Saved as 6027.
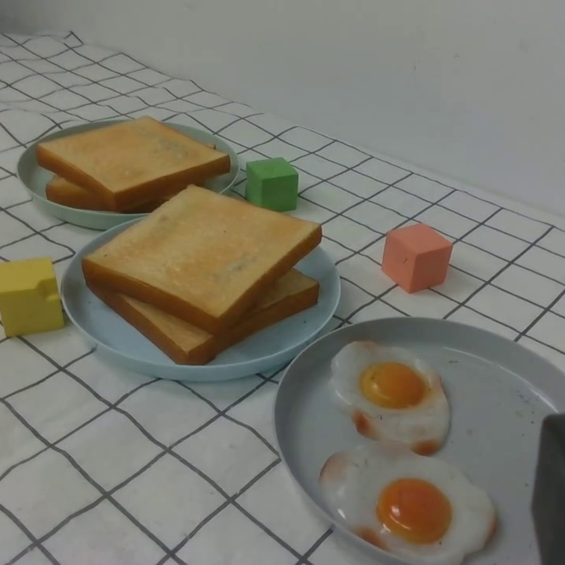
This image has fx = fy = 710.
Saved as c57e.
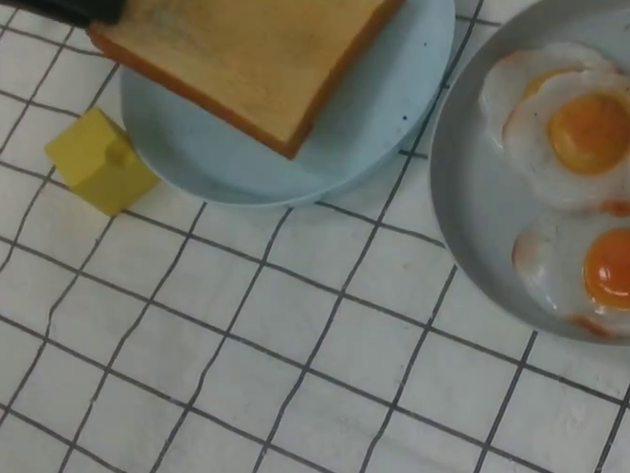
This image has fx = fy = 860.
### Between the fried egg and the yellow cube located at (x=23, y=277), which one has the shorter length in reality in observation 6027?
The yellow cube

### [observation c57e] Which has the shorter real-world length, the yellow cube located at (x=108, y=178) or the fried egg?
The yellow cube

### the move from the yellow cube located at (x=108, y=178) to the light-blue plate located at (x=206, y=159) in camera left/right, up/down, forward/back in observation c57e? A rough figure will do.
Right by 45 millimeters, up by 13 millimeters, forward by 18 millimeters

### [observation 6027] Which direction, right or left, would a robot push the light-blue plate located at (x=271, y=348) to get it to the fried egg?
Right

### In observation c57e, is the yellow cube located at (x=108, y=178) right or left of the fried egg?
Left

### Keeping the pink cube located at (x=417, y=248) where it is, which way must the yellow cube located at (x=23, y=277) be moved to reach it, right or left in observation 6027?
Right

